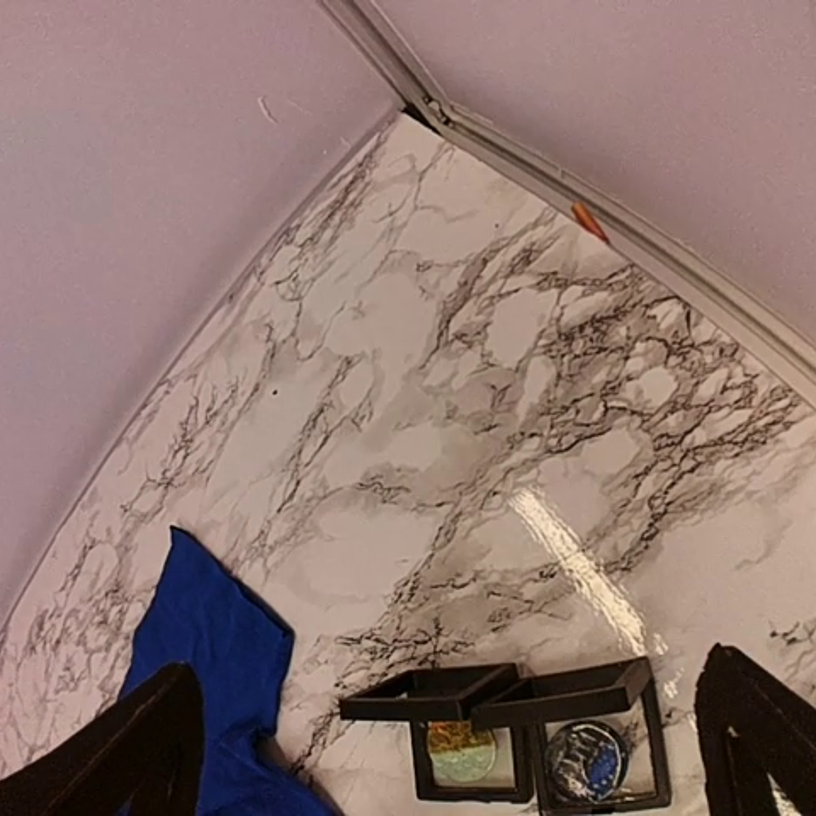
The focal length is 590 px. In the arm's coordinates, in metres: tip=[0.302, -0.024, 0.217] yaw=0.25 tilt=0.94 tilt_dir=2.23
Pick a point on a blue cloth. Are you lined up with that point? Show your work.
Blue cloth: pixel (204, 621)
Where the gripper would land, going straight down: (647, 641)
Gap right in the image: about -0.330 m
Gap up in the image: about 0.010 m
Image right, in the arm's axes = (cos(yaw), sin(yaw)) = (cos(0.25), sin(0.25)) = (0.969, 0.247)
Image up, in the arm's axes = (-sin(yaw), cos(yaw)) = (-0.247, 0.969)
Move = gap right * image right + gap up * image up = -0.330 * (0.969, 0.247) + 0.010 * (-0.247, 0.969) = (-0.322, -0.072) m
New position = tip + move = (0.302, -0.024) + (-0.322, -0.072) = (-0.020, -0.096) m
Length of the move = sqrt((-0.322)^2 + (-0.072)^2) = 0.330 m
Lined up (within 0.02 m)? 0.330 >= 0.02, so no
